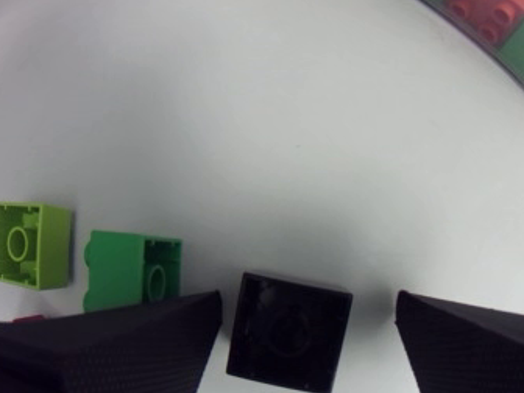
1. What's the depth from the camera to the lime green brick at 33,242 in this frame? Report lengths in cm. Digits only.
10.4
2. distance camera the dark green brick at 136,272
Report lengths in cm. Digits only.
8.9
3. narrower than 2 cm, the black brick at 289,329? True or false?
False
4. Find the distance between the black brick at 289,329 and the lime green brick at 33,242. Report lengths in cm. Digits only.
10.2
